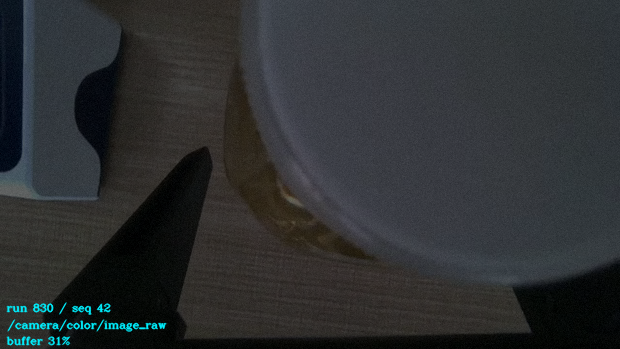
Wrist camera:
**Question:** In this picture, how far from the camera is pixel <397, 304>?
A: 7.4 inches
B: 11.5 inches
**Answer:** A: 7.4 inches

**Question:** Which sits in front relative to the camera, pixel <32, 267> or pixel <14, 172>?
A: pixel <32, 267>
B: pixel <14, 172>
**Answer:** B: pixel <14, 172>

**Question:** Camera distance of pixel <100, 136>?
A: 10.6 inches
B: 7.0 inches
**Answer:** B: 7.0 inches

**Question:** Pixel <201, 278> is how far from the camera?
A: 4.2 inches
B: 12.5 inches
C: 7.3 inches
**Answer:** C: 7.3 inches

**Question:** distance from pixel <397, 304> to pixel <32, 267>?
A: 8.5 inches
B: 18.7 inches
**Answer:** A: 8.5 inches

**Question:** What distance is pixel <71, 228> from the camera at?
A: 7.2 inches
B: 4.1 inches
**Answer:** A: 7.2 inches

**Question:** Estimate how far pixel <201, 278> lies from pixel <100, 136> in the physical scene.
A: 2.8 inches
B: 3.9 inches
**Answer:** B: 3.9 inches

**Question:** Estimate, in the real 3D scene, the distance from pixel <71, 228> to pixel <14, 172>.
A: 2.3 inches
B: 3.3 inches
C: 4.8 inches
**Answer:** A: 2.3 inches

